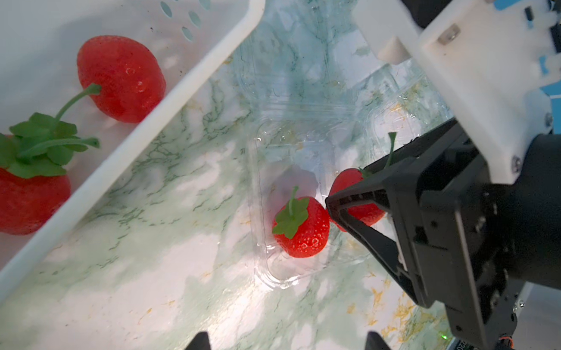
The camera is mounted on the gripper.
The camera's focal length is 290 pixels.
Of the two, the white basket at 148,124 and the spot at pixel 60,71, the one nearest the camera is the white basket at 148,124.
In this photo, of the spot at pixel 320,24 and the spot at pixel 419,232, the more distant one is the spot at pixel 320,24.
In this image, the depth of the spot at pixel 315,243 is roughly 7.6 inches.
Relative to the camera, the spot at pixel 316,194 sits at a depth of 9.3 inches.
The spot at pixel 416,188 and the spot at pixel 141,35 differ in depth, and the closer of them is the spot at pixel 416,188.
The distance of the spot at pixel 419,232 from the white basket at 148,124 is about 4.3 inches.
